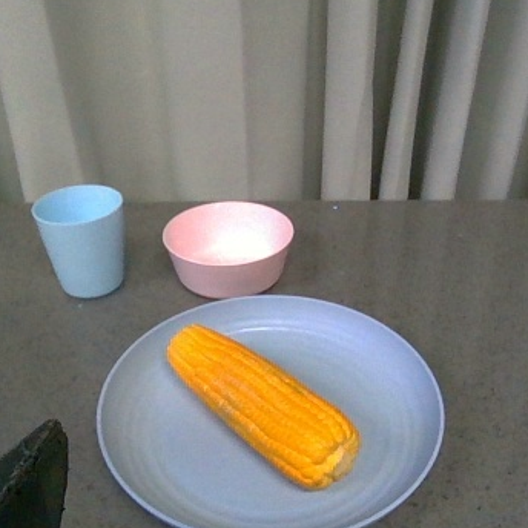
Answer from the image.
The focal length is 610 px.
The off-center distance of the plate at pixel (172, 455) from the gripper centerline is 2.7 inches left.
In this image, the depth of the plate is roughly 15.1 inches.
From the hand camera's perspective, the plate is offset from the gripper centerline by 8.2 inches down.
